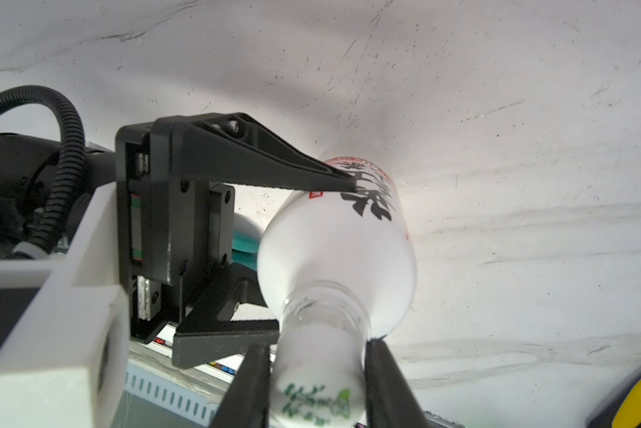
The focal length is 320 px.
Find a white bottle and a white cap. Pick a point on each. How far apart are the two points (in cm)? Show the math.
White bottle: at (337, 266), depth: about 12.4 cm
White cap: at (318, 368), depth: about 8.4 cm
Difference in the image plane: about 1.7 cm
Depth difference = 12.4 - 8.4 = 4.0 cm
Distance = sqrt(difference in the image plane^2 + depth difference^2) = sqrt(1.7^2 + 4.0^2) = 4.3 cm
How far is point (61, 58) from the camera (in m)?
0.35
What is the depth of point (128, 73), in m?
0.34
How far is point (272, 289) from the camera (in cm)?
14.1
